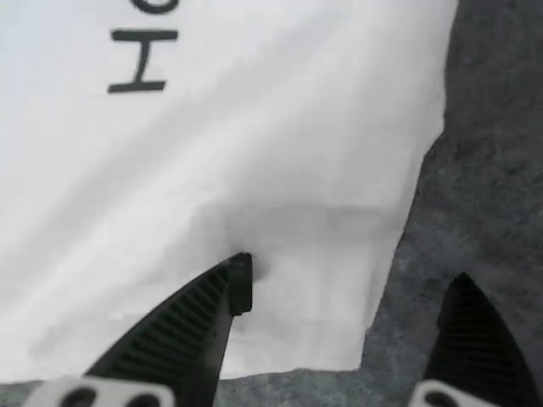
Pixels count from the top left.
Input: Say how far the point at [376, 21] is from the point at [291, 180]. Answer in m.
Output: 0.054
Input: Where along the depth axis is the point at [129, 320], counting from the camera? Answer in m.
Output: 0.148
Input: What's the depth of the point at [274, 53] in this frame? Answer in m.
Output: 0.116
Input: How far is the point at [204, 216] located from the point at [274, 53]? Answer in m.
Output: 0.060
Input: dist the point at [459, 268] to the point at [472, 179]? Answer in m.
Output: 0.035
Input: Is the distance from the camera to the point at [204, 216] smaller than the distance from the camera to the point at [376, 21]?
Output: no
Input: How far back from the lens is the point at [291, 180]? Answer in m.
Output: 0.131
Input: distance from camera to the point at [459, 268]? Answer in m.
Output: 0.142
